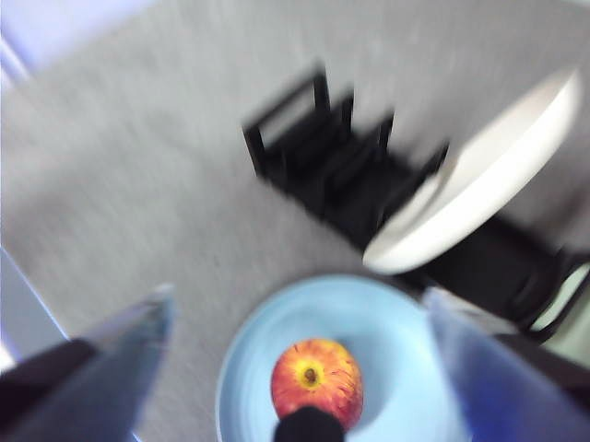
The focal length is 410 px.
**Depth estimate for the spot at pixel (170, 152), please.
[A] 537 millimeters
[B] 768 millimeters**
[A]

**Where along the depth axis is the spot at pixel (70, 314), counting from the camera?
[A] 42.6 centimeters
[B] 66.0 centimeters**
[A]

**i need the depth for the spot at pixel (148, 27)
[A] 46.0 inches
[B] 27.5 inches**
[B]

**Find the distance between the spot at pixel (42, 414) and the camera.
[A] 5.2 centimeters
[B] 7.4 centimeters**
[B]

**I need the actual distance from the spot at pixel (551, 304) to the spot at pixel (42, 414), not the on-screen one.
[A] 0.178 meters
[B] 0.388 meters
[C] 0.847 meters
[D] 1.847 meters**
[B]

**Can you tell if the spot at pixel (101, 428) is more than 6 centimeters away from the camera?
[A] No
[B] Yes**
[B]

